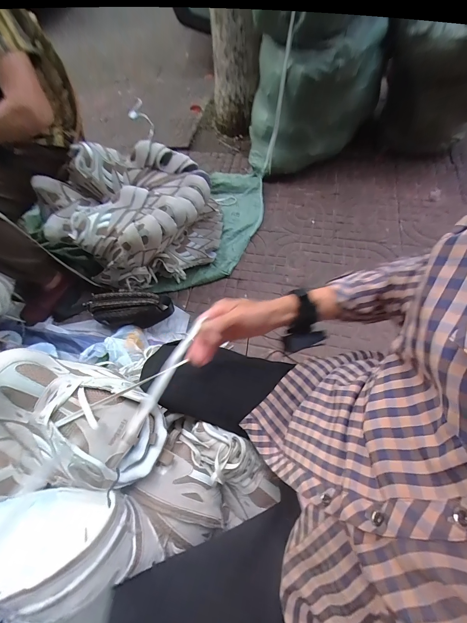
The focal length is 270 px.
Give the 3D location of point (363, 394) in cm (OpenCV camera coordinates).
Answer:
(14.6, 9.3, 30.6)

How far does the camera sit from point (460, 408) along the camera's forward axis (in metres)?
0.18

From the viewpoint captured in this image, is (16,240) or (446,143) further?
(446,143)

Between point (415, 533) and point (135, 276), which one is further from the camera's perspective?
point (135, 276)

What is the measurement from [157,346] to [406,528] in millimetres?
766

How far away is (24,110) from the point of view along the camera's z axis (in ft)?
2.12

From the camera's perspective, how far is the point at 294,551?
0.32 meters

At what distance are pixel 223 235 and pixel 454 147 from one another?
38.17 inches

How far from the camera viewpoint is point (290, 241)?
41.91 inches

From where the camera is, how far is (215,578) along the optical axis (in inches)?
15.08

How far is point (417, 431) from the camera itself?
0.725 ft

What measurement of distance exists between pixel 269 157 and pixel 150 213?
2.030 feet

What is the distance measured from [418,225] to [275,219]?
534 millimetres

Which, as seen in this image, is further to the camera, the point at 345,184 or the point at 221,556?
the point at 345,184

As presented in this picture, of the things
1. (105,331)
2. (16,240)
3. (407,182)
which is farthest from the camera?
(407,182)

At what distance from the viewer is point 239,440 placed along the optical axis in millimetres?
439

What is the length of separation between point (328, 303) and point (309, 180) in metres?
1.01

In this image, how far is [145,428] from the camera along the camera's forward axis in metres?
0.43

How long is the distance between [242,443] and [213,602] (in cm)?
19.6

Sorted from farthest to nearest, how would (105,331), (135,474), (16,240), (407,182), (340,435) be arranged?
(407,182)
(105,331)
(16,240)
(135,474)
(340,435)

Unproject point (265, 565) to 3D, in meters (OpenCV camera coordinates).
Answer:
(0.046, 0.367, 0.393)

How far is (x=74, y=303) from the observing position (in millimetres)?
997

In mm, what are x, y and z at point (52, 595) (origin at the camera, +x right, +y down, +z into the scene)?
(-208, 328, 313)
